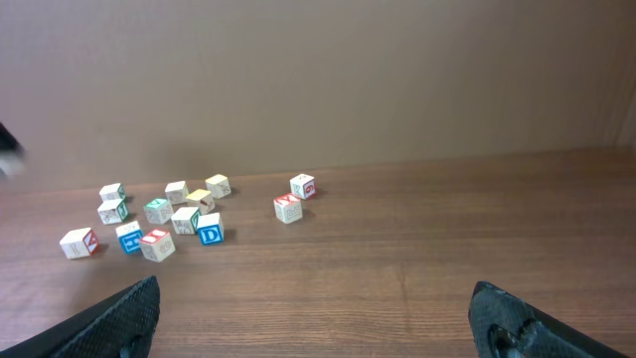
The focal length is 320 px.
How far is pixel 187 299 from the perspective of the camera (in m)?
0.35

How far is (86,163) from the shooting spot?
659 mm

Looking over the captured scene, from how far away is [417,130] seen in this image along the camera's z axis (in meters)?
0.60

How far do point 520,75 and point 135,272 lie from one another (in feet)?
2.18

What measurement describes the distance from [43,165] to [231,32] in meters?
0.50

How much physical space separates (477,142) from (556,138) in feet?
0.47

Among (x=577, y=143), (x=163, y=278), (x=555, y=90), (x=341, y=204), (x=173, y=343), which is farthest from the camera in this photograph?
(x=577, y=143)

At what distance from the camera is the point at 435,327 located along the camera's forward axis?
0.946 feet

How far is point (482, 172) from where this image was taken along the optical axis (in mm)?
546

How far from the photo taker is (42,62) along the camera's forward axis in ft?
1.87

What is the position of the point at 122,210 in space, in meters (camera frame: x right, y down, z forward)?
(-0.320, 0.054, 0.534)

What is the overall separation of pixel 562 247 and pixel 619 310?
8.8 centimetres

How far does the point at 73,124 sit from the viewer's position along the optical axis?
62.2 centimetres

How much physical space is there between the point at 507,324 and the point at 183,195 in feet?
1.79

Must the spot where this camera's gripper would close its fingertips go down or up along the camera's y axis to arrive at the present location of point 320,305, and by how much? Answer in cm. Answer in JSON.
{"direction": "down", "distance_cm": 9.5}

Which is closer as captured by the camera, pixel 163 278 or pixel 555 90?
pixel 163 278

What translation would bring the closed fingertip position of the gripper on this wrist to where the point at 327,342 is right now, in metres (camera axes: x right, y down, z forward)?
(0.011, 0.112, 0.192)

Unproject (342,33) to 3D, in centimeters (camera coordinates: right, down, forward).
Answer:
(4.5, -23.8, 53.0)

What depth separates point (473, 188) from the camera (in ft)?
1.64

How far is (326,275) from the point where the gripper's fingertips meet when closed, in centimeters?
28.0

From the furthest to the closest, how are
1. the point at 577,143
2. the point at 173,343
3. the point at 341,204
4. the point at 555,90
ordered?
the point at 577,143
the point at 555,90
the point at 341,204
the point at 173,343

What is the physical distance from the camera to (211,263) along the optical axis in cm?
40.8

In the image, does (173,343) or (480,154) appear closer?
(173,343)

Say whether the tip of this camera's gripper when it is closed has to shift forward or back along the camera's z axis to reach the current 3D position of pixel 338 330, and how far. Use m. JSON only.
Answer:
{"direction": "forward", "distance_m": 0.203}

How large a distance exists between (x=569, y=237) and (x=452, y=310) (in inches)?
7.64

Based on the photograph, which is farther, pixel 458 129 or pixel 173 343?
pixel 458 129

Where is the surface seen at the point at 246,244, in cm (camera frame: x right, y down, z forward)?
(-9.2, 8.9, 43.5)
